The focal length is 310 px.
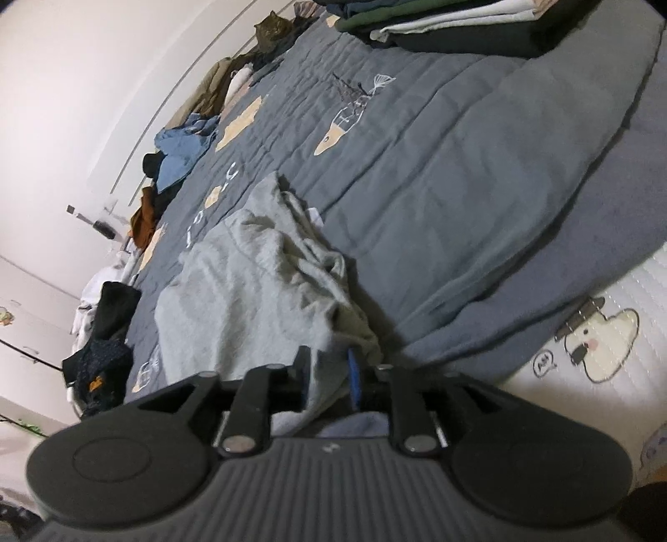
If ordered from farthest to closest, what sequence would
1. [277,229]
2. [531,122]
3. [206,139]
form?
1. [206,139]
2. [277,229]
3. [531,122]

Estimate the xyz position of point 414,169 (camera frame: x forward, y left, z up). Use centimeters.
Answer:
(22.1, -6.4, 8.4)

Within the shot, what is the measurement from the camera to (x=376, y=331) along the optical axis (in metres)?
0.195

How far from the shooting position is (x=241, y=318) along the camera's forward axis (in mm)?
254

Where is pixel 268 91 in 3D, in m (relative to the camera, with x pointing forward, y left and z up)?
(0.805, 0.187, 0.570)

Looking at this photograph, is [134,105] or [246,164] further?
[134,105]

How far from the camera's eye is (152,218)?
44.42 inches

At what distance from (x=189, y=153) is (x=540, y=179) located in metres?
1.229

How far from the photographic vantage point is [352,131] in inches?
12.54

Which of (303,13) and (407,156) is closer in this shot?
(407,156)

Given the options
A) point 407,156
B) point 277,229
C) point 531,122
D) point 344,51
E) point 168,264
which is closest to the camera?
point 531,122

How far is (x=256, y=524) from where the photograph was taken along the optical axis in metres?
0.036

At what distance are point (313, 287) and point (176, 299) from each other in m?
0.175

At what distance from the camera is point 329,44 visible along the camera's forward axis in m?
0.605

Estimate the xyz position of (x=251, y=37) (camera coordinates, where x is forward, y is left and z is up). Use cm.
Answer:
(129.4, 44.1, 135.0)

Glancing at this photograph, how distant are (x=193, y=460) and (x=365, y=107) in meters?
0.371

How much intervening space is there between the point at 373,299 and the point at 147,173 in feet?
4.721

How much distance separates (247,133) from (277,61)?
54.7cm

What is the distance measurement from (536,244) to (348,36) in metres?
0.630

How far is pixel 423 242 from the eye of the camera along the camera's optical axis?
0.194m

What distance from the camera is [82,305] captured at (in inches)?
44.29

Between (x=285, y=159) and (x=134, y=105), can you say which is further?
(x=134, y=105)

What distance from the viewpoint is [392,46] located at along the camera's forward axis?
36.2 cm
